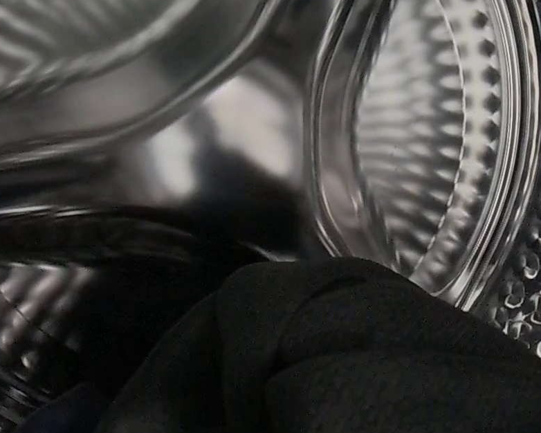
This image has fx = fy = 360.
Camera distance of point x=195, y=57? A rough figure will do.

about 19 centimeters

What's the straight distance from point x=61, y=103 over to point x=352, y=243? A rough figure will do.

about 19 centimeters

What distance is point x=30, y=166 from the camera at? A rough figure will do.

about 19 centimeters

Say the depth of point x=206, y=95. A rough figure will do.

about 19 centimeters

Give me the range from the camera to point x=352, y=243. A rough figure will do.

about 23 centimeters

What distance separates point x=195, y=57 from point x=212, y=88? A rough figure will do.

about 2 centimeters

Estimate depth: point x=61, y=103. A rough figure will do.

about 18 centimeters

